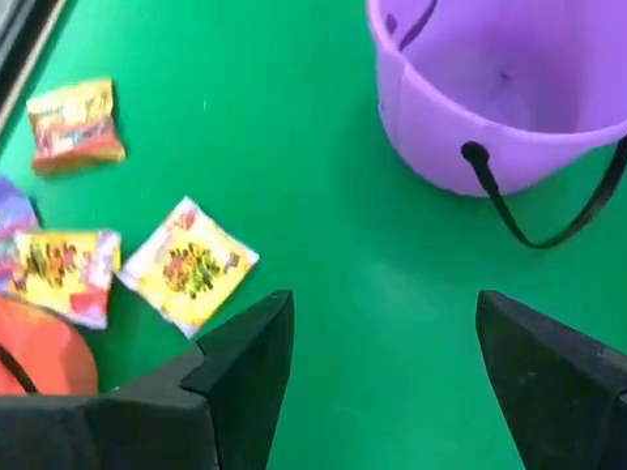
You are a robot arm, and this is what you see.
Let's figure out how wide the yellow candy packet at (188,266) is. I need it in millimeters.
About 75 mm.

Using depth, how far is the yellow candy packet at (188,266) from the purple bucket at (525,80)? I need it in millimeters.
The distance is about 309 mm.

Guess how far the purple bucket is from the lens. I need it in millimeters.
Roughly 348 mm from the viewpoint.

